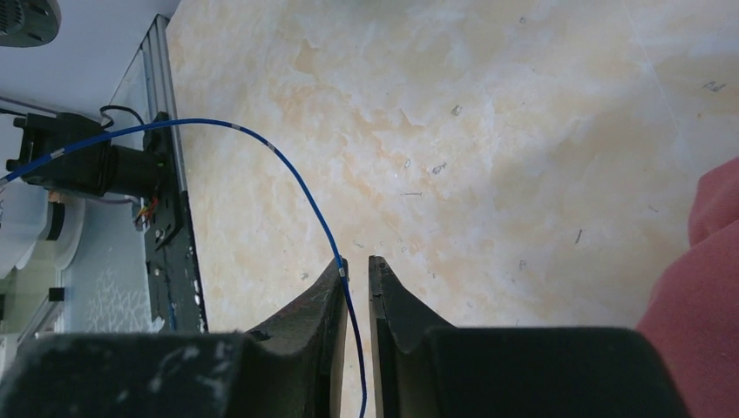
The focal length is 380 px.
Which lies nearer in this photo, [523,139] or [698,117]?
[698,117]

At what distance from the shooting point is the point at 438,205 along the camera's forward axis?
23.9 cm

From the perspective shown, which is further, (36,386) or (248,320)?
(248,320)

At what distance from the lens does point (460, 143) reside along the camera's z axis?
0.772 feet

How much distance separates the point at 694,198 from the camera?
0.159m

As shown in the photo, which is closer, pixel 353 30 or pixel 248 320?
pixel 353 30

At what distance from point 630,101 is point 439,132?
0.341 feet

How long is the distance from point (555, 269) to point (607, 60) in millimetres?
108

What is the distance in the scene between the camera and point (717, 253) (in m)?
0.121

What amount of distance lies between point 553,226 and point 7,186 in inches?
32.82

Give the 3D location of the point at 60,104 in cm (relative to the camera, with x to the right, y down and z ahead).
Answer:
(-59.8, -20.6, 72.0)

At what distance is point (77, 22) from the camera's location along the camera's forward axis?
1.994ft

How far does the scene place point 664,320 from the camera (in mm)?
130

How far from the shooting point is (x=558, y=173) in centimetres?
19.6

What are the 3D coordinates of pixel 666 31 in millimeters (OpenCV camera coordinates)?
(138, -84, 173)

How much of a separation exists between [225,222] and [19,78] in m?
0.576

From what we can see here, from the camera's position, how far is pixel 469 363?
3.2 cm

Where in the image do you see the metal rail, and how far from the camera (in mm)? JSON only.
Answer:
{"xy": [166, 218], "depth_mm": 483}
